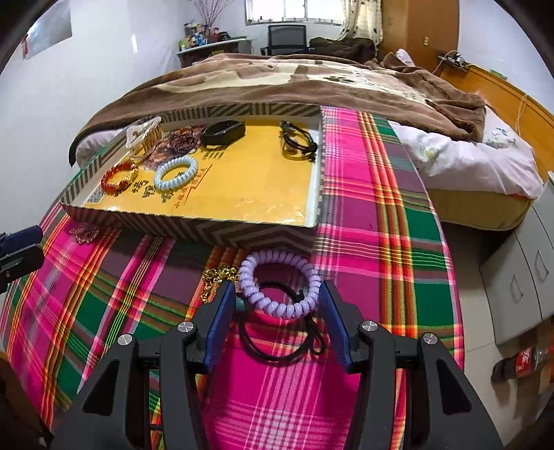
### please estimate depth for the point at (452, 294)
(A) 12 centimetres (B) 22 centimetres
(A)

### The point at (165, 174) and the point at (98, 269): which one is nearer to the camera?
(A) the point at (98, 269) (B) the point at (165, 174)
(A)

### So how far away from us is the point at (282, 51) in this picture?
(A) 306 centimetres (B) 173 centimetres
(B)

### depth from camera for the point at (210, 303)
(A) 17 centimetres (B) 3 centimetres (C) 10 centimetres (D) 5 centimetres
(C)

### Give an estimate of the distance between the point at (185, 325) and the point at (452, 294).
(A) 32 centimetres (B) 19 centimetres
(B)

